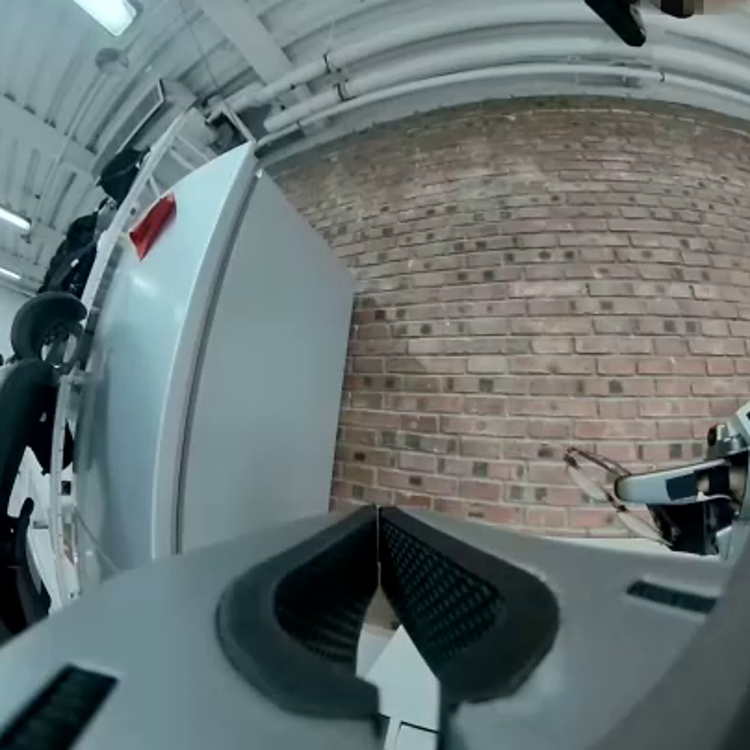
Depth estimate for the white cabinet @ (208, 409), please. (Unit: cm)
42.8 cm or so.
